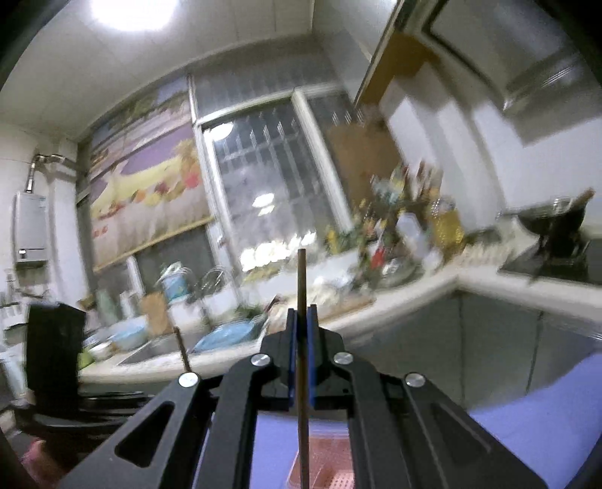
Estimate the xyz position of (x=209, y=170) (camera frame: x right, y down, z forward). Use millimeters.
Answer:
(-599, -556, 1326)

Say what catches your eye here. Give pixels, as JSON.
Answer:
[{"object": "pink basket", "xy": [327, 466]}]

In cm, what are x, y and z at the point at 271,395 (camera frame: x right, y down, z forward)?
(-1.1, 4.7, 6.9)

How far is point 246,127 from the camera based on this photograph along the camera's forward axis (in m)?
1.44

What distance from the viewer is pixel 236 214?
1.43 metres

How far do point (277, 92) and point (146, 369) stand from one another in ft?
5.92

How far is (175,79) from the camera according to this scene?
1.23 metres

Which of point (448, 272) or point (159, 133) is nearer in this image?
point (448, 272)

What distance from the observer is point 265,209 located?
1456mm

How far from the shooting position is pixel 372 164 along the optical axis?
1312 mm

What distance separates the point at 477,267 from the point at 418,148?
2.420ft

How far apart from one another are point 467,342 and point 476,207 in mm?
679

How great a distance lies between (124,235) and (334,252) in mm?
1400

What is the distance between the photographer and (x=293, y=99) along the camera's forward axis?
1312mm

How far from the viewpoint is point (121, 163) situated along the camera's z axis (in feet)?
3.95

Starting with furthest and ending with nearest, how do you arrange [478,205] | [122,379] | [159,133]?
[159,133]
[478,205]
[122,379]

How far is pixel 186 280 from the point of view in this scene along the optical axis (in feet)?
4.13
